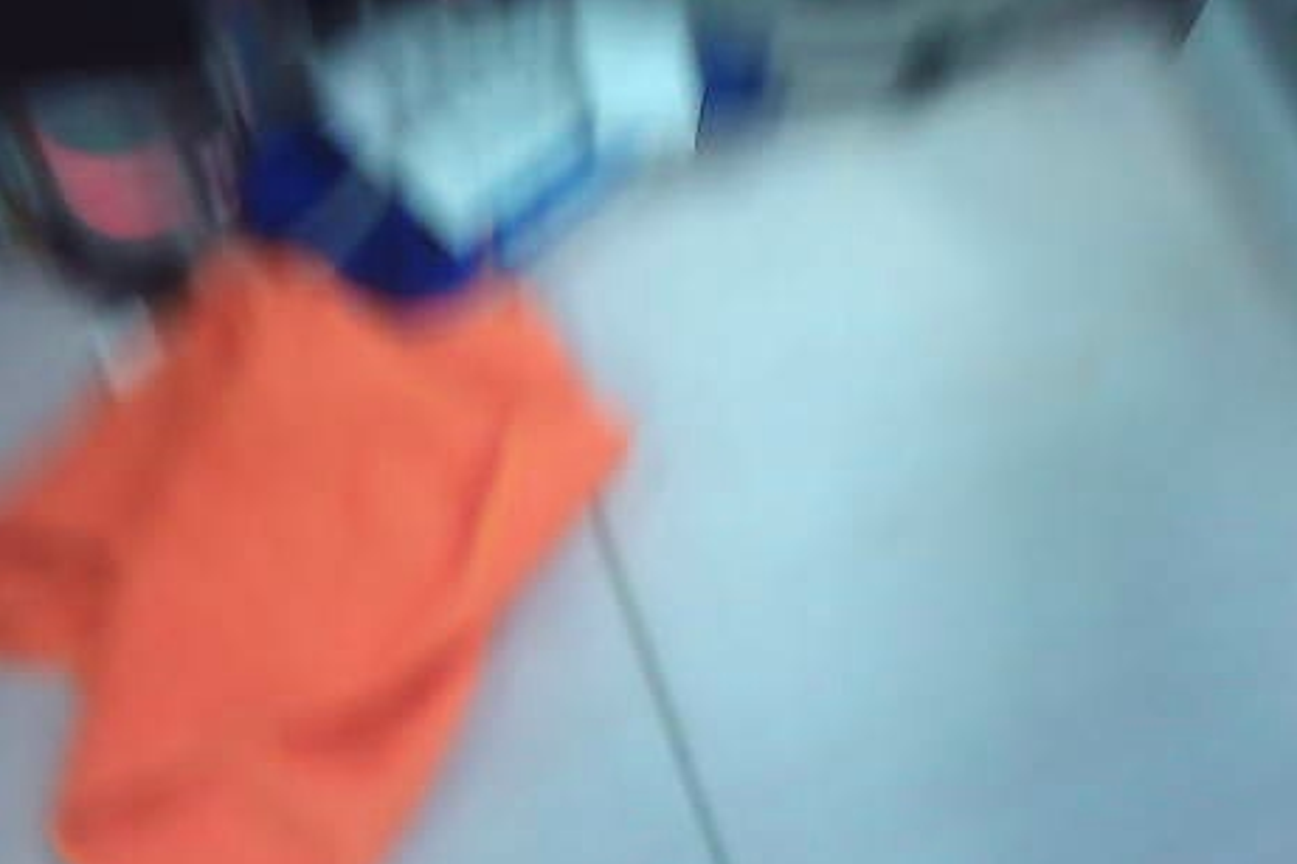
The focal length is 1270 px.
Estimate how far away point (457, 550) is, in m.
0.403
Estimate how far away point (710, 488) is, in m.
0.467
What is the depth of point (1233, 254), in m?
0.561
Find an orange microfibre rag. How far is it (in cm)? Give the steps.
Position in the image: (271, 544)
Opposite edges: (105, 397), (449, 733)
Size in pixels = √((449 − 105)² + (733 − 397)²) = 481 px
Real size ≈ 15.4 cm
Distance = focal length × real size ÷ size in pixels = 1270 × 15.4 ÷ 481 = 40.7 cm
